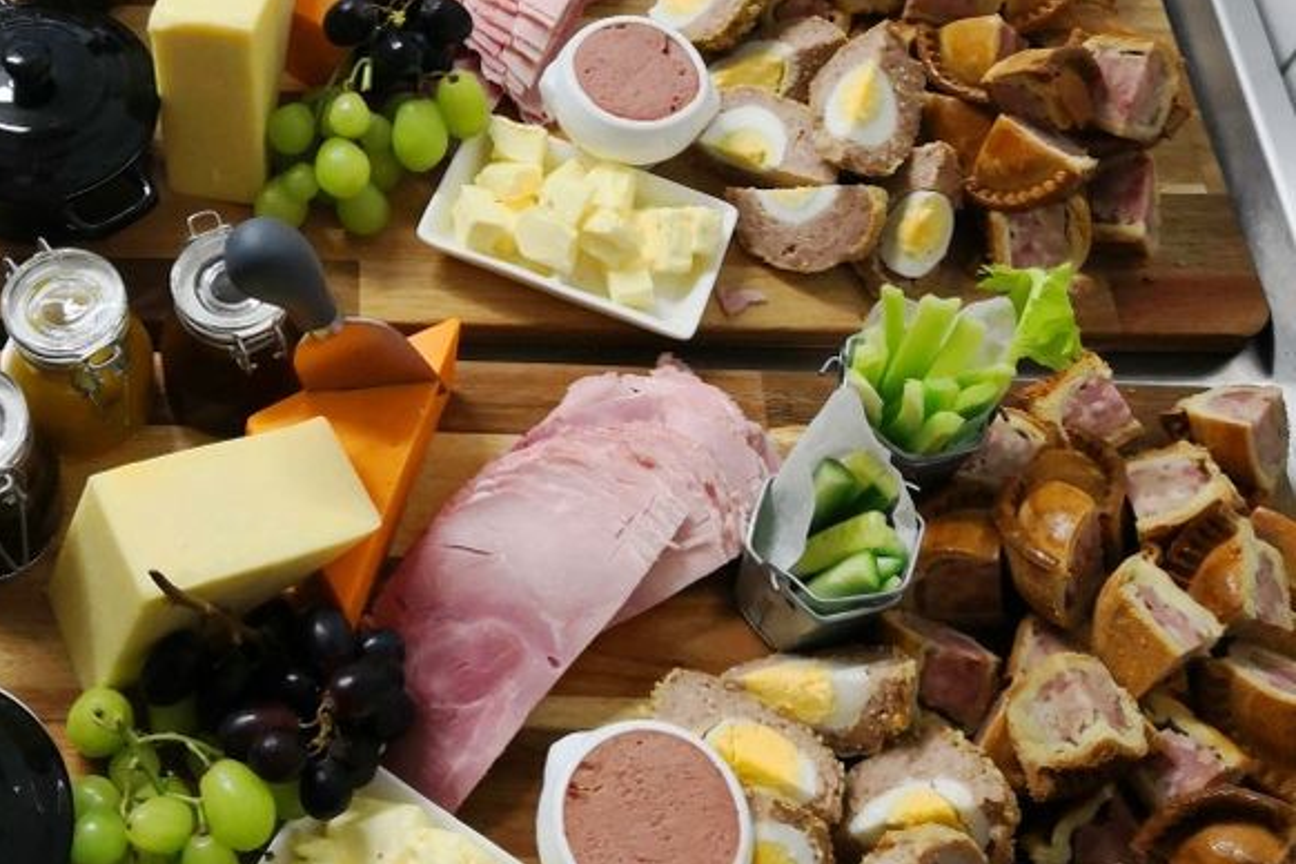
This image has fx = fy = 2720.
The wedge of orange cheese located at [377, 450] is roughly 0.06m across.
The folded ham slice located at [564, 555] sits 0.97m from the camera.
